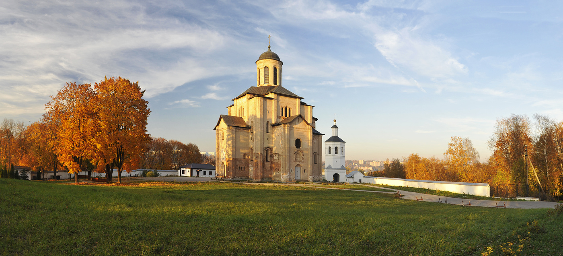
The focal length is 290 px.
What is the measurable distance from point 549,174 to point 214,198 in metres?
30.1

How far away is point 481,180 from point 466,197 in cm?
2656

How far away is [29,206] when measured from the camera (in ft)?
29.6

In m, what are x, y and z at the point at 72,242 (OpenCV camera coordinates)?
(-4.77, 2.60, 6.71)

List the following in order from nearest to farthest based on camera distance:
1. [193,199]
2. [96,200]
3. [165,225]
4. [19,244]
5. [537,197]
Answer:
[19,244]
[165,225]
[96,200]
[193,199]
[537,197]

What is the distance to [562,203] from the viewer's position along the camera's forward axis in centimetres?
1223

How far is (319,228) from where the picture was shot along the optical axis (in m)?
9.01

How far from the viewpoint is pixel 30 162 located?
39688mm

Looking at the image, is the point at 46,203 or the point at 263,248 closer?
the point at 263,248

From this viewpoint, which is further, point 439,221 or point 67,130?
point 67,130

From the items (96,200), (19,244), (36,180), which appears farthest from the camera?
(36,180)

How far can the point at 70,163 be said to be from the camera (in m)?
24.7

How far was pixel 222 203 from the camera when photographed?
1251cm

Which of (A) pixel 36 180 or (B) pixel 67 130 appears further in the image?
(A) pixel 36 180

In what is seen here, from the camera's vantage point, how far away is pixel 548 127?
2978cm

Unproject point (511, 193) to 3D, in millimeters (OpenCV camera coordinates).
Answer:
(19680, 5552, 25125)

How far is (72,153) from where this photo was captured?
24375 millimetres

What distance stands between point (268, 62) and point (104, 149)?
2878 cm

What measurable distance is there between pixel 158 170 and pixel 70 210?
50167 mm

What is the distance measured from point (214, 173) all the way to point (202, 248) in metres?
50.8

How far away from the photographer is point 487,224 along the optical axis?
34.4 ft

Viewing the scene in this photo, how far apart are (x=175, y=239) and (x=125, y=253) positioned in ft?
3.94

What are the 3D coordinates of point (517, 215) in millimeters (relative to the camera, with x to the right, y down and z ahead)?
(9692, 3611, 12078)
